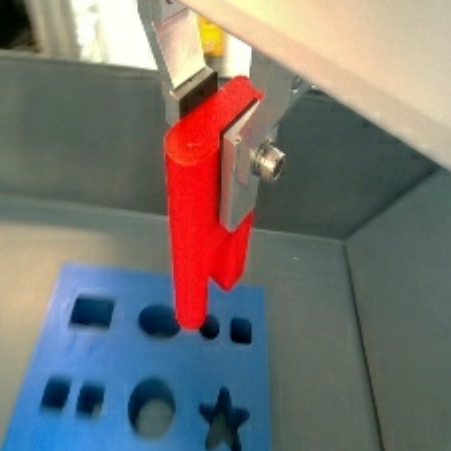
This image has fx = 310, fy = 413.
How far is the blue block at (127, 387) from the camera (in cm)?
28.6
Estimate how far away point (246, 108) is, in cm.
12.7
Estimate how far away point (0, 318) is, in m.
0.369
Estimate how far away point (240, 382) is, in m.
0.295
